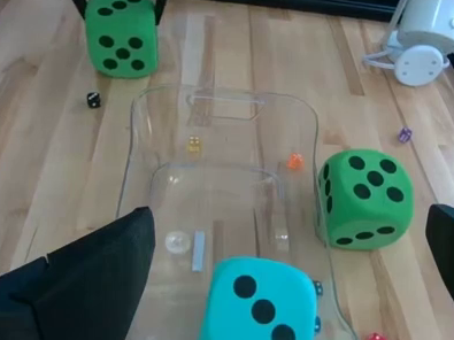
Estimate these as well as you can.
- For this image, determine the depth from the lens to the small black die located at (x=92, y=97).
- 17.3 inches.
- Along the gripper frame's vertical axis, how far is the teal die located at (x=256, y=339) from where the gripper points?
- Down 5.5 inches.
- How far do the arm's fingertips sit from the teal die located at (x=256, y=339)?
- 6.8 inches.
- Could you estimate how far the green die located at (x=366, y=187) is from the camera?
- 13.7 inches.
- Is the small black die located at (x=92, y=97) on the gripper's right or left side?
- Left.
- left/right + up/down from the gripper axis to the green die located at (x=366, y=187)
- Right 3.2 inches; down 3.4 inches.
